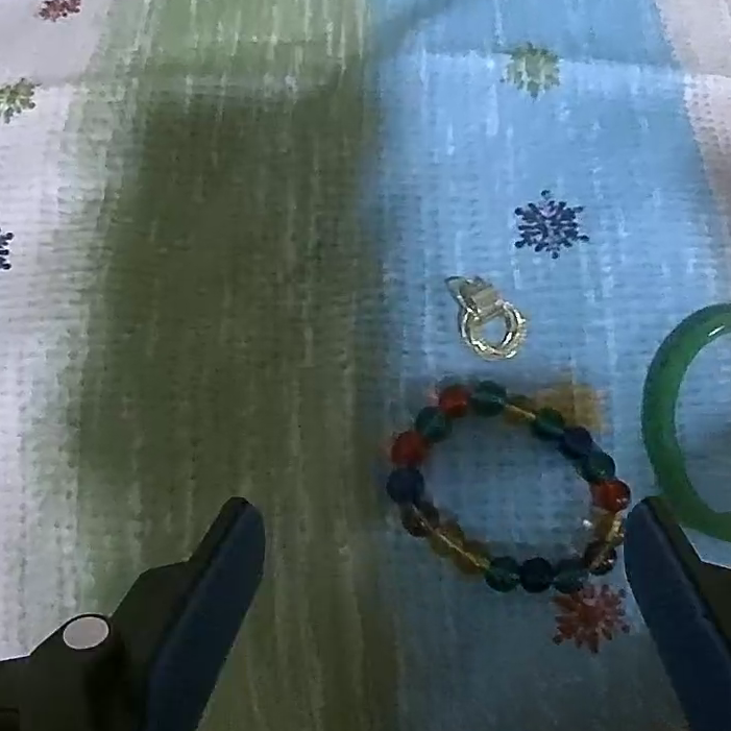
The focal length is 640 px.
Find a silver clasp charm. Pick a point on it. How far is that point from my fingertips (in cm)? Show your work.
Where the fingertips would meet: pixel (441, 516), depth ≈ 13.1 cm
Silver clasp charm: pixel (481, 303), depth ≈ 18.6 cm
Ahead = object depth − fingertip depth = 18.6 − 13.1 = 5.5 cm
Right of the fingertips ≈ 1.1 cm
Down from the fingertips ≈ -4.8 cm
Straight-line distance = √(ahead² + right² + down²) = √(5.5² + 1.1² + (-4.8)²) = 7.4 cm
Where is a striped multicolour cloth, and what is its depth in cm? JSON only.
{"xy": [87, 143], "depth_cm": 18.4}
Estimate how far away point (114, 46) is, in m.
0.196
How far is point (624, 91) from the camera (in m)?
0.209
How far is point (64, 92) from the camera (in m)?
0.187
